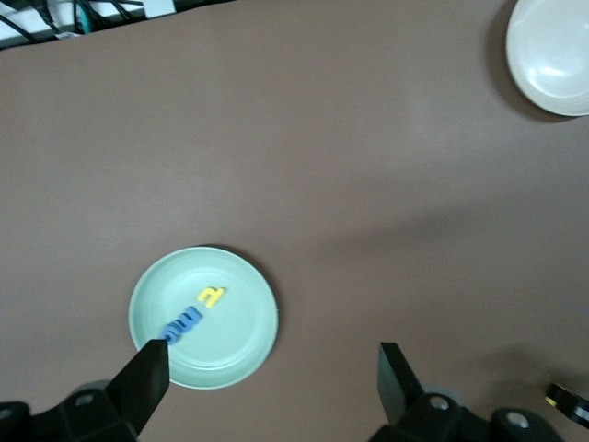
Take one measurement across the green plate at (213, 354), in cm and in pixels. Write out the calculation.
Physical size ~ 20.1 cm
Opposite edges: (151, 265), (258, 366)
Size in the image = sqrt((258 - 151)**2 + (366 - 265)**2) = 147 px
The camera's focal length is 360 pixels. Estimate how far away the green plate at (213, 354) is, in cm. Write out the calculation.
Depth = focal length * physical size / size in the image = 360 * 20.1 / 147 = 49.2 cm
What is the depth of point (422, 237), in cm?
50.8
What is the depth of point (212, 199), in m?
0.50
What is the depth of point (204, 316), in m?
0.51
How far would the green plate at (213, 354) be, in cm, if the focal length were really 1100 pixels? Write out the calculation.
Depth = focal length * physical size / size in the image = 1100 * 20.1 / 147 = 150.4 cm
